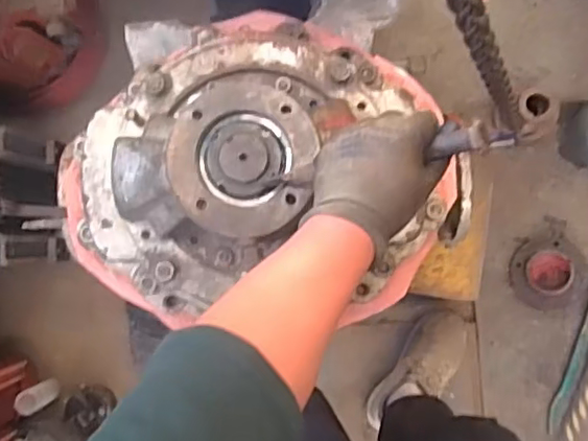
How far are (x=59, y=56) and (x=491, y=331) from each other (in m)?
1.085

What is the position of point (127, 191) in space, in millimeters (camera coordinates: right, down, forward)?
(-182, -32, 693)

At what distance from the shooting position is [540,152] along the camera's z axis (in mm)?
1370

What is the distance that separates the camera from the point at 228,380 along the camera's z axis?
0.367 m

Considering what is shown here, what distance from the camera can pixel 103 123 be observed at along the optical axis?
794 mm

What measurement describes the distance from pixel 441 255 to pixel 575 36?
23.97 inches

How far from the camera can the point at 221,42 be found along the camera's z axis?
77.9cm

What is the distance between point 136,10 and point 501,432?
1207 millimetres

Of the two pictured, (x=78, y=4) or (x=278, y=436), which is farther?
(x=78, y=4)

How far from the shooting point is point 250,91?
25.41 inches

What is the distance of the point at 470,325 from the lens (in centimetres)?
137.8

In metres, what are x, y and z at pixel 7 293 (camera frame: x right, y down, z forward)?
(-0.647, 0.164, 1.425)

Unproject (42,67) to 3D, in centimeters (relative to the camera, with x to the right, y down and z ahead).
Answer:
(-51.1, -31.1, 127.8)

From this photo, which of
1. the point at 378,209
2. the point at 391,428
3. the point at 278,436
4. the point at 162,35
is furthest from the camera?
the point at 391,428

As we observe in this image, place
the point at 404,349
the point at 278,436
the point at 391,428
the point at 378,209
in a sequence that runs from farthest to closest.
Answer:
1. the point at 404,349
2. the point at 391,428
3. the point at 378,209
4. the point at 278,436

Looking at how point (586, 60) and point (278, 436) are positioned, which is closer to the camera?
point (278, 436)

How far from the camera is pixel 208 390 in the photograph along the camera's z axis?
0.362 metres

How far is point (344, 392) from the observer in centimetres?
140.6

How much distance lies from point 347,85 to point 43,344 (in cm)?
104.1

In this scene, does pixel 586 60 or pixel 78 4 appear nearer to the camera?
pixel 78 4

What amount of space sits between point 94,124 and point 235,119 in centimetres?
22.6

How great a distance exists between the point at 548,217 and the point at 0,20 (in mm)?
1165

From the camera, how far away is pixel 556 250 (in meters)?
1.358
